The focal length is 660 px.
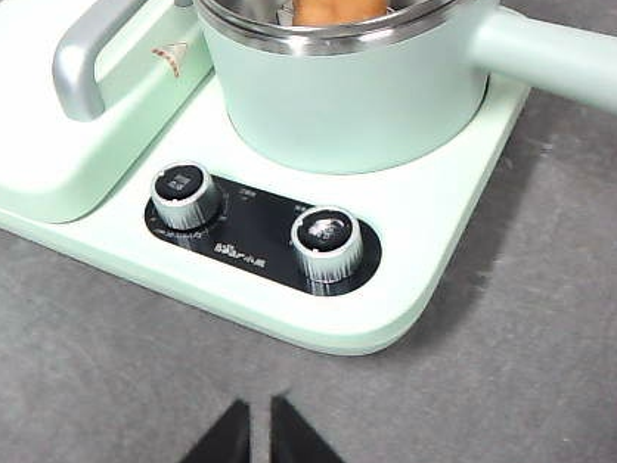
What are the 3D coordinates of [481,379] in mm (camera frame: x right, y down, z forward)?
(87, 75, 339)

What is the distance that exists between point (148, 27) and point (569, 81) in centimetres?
23.8

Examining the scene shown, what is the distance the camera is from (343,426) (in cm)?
33.1

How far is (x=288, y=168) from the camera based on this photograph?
372 mm

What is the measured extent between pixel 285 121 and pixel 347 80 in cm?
4.5

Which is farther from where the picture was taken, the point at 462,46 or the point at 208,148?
the point at 208,148

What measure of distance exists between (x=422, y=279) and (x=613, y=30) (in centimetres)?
28.6

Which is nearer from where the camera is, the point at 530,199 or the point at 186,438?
the point at 186,438

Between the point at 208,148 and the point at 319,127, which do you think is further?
the point at 208,148

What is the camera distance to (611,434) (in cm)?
31.6

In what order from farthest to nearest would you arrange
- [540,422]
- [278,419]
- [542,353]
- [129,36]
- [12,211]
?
1. [129,36]
2. [12,211]
3. [542,353]
4. [540,422]
5. [278,419]

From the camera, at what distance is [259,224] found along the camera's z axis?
0.346 meters

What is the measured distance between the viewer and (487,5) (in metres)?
0.321

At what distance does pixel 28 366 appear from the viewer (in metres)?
0.374

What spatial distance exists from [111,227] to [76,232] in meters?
0.021

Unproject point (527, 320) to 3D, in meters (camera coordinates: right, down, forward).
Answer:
(0.114, 0.047, 0.357)

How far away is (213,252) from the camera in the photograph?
33.9 cm

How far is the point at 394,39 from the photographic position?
30.0 cm

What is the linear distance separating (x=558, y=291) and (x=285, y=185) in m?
0.156

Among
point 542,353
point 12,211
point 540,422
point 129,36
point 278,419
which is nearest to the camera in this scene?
point 278,419

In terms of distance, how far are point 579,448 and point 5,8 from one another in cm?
43.9

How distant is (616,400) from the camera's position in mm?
325

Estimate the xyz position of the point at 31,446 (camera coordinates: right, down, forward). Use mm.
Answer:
(-148, 115, 343)
